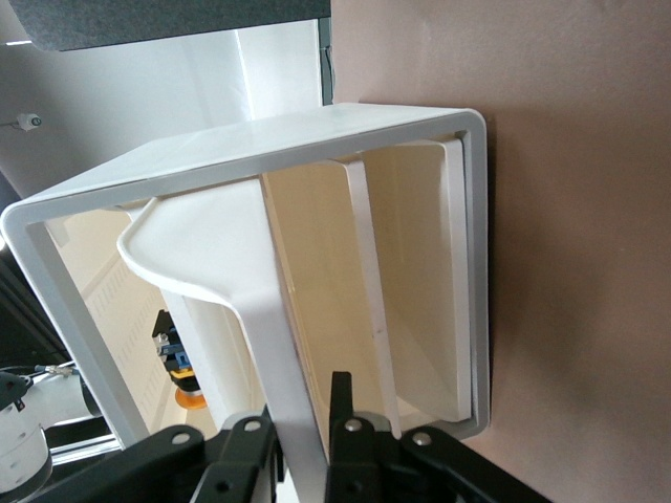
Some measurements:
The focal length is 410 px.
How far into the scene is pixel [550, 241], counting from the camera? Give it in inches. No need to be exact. 9
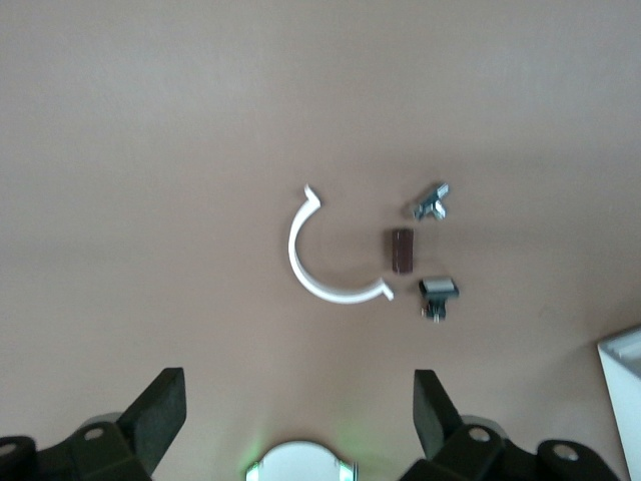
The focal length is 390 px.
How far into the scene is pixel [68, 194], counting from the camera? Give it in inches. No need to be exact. 21
